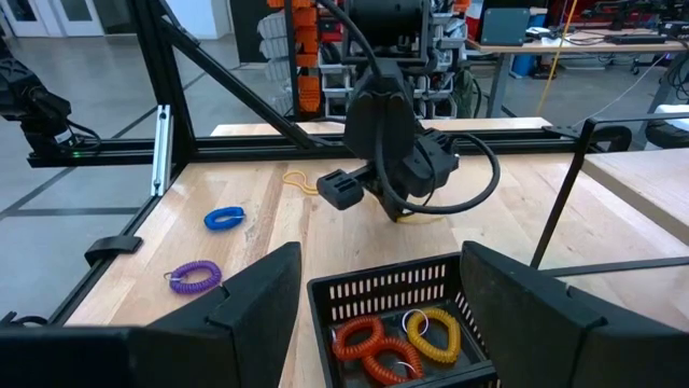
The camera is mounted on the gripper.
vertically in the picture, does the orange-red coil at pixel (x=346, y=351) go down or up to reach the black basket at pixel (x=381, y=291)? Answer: up
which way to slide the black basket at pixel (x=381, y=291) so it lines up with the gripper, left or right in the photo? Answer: left
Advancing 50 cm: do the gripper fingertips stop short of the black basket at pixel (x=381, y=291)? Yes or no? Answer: no
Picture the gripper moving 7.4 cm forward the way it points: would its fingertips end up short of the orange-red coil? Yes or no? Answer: yes
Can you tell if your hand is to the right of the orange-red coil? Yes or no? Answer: yes
